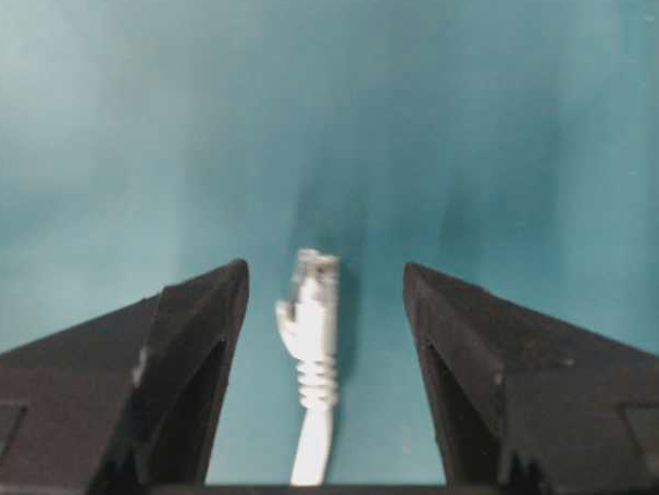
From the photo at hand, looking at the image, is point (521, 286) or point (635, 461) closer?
point (635, 461)

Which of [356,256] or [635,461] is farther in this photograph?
[356,256]

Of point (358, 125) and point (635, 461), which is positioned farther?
point (358, 125)

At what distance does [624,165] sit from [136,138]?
0.125m

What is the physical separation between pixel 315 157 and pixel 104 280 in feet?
0.217

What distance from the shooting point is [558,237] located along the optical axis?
0.177 meters

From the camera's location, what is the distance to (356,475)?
0.611 ft

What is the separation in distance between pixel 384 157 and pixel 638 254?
6.8 centimetres

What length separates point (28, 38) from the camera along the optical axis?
0.623ft

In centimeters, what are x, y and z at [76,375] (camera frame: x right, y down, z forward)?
(-2.9, 1.5, 8.0)

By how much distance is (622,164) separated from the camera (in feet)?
0.572

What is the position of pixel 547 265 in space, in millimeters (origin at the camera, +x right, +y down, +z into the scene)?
(55, 5, 178)

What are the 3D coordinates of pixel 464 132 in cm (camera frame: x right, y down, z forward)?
(3.4, -2.9, 17.8)

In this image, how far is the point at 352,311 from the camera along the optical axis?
0.603 ft

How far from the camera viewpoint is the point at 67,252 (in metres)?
0.192

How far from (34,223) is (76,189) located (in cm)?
1.5

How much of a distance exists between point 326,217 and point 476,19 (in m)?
0.062

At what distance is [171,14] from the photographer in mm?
185

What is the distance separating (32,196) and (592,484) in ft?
0.550

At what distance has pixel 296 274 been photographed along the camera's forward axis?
0.184 metres

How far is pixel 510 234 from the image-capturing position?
0.178 metres
